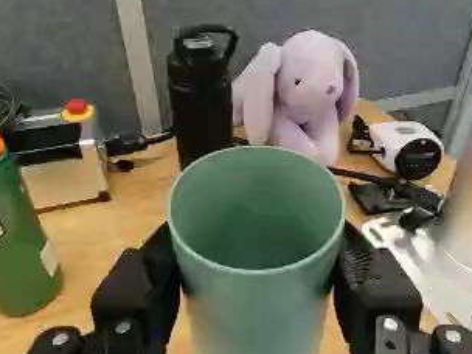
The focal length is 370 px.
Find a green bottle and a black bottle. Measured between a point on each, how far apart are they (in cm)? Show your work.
Green bottle: pixel (5, 246), depth ≈ 34.6 cm
Black bottle: pixel (201, 100), depth ≈ 40.1 cm
Gap across the image ≈ 22.8 cm
Depth gap = 40.1 - 34.6 = 5.5 cm
Total distance = √(gap across the image² + depth gap²) = √(22.8² + 5.5²) = 23.5 cm
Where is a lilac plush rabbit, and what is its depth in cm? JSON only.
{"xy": [306, 97], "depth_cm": 55.9}
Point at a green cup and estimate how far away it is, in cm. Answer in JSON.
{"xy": [261, 322], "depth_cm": 14.2}
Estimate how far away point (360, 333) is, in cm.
13.1
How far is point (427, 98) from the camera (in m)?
1.011
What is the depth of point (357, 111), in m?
0.807
